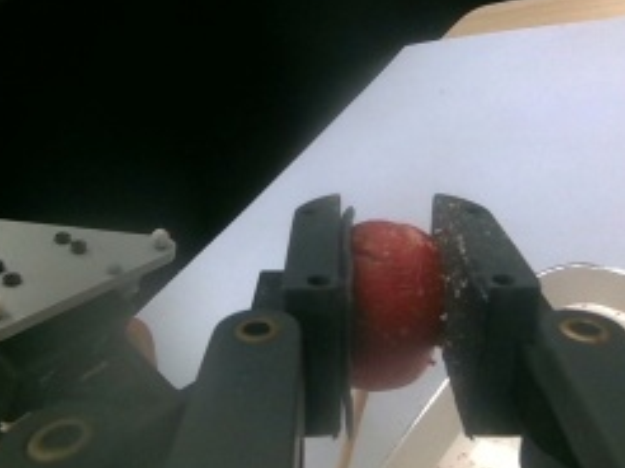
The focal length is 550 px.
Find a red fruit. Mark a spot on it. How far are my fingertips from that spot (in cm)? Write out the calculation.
Where the fingertips would meet: pixel (380, 240), depth ≈ 11.2 cm
Red fruit: pixel (395, 253), depth ≈ 9.0 cm
Ahead = object depth − fingertip depth = 9.0 − 11.2 = -2.2 cm
Right of the fingertips ≈ 0.1 cm
Down from the fingertips ≈ 0.1 cm
Distance = √(ahead² + right² + down²) = √((-2.2)² + 0.1² + 0.1²) = 2.2 cm
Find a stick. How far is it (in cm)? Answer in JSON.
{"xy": [344, 464], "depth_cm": 24.3}
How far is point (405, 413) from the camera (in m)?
0.249
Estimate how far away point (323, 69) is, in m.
1.144
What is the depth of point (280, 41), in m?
1.105
